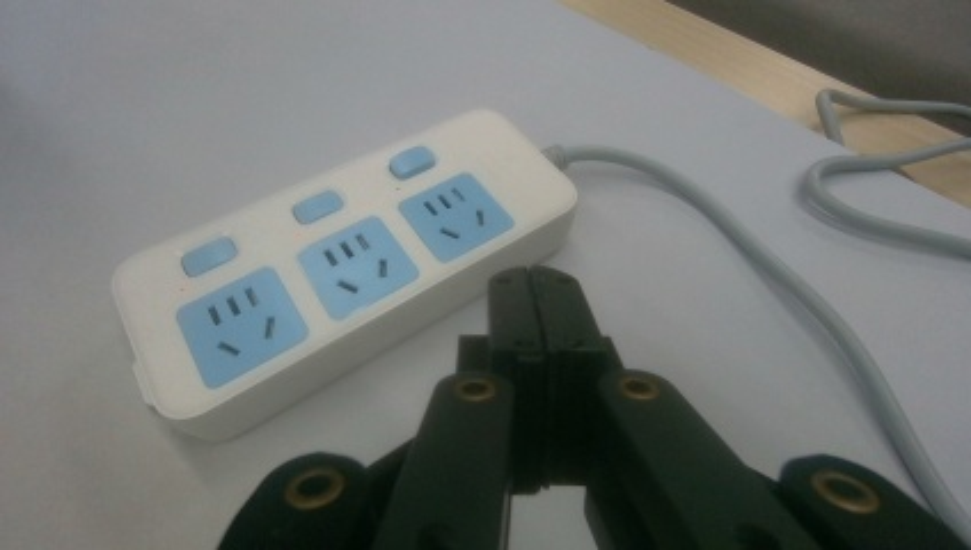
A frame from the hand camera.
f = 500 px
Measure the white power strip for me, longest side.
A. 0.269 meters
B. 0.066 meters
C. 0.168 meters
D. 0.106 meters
C. 0.168 meters
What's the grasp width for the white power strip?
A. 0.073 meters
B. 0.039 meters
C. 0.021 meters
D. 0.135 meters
A. 0.073 meters
